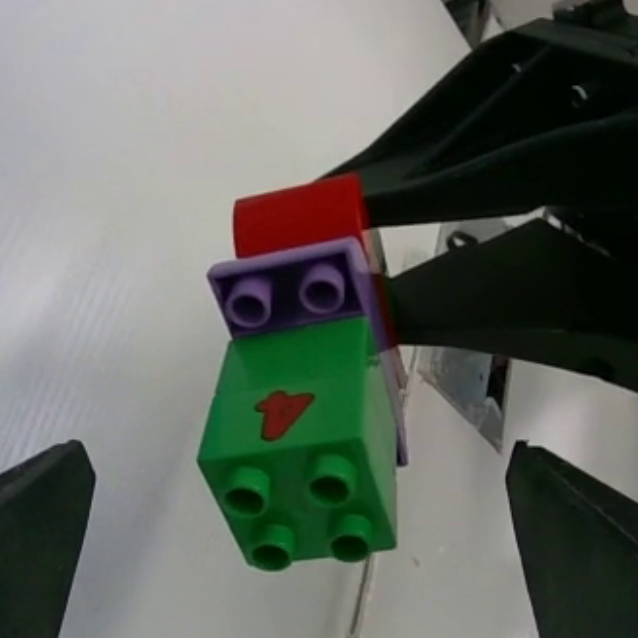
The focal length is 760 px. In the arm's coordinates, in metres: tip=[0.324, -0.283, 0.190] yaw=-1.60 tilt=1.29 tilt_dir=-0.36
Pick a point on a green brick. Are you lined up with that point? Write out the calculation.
Green brick: at (308, 493)
Going straight down, the gripper lands at: (295, 461)
Error right in the image ≈ -0.006 m
Error up in the image ≈ -0.007 m
Image right, in the arm's axes = (cos(yaw), sin(yaw)) = (cos(-1.60), sin(-1.60)) = (-0.029, -1.000)
Image up, in the arm's axes = (-sin(yaw), cos(yaw)) = (1.000, -0.029)
Move = error right · image right + error up · image up = -0.006 · (-0.029, -1.000) + (-0.007) · (1.000, -0.029) = (-0.007, 0.006) m
Goal = tip + move = (0.324, -0.283) + (-0.007, 0.006) = (0.317, -0.277) m
Length of the move = √((-0.007)² + 0.006²) = 0.009 m
Lined up (within 0.02 m)? 0.009 < 0.02, so yes
